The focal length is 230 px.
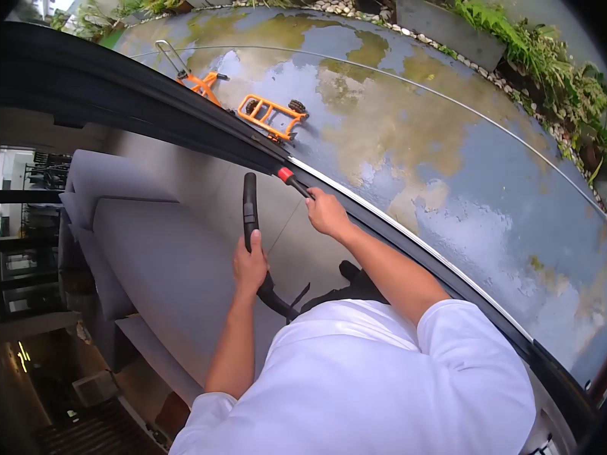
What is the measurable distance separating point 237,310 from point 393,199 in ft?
4.272

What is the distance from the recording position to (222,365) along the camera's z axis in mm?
362

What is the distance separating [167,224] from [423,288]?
1709 mm

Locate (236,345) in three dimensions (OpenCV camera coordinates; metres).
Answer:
(-0.124, 0.220, 0.382)

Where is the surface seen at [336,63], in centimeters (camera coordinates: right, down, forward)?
(29.1, -133.9, 154.6)

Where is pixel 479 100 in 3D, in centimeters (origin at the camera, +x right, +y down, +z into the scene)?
(139.1, -99.6, 121.9)

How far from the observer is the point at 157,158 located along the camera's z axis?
1.560 meters

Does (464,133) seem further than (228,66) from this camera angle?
No

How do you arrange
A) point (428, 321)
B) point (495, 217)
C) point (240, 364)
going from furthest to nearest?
point (495, 217) → point (240, 364) → point (428, 321)

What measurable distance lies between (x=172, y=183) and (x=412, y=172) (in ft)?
5.925

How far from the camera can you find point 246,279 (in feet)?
1.414

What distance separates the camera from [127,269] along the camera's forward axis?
46.98 inches

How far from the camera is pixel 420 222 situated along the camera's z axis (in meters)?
1.385

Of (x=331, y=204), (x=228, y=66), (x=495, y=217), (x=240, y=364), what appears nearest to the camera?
(x=240, y=364)

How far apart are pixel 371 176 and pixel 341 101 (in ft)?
2.043

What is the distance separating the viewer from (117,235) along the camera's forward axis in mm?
1161

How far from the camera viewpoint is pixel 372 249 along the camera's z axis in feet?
1.361

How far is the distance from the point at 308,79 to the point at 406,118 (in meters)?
0.841

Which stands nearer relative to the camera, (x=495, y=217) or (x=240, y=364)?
(x=240, y=364)

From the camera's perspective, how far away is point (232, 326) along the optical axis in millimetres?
394

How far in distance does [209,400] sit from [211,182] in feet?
5.927

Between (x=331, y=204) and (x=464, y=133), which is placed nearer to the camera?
(x=331, y=204)

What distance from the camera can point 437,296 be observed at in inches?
13.24
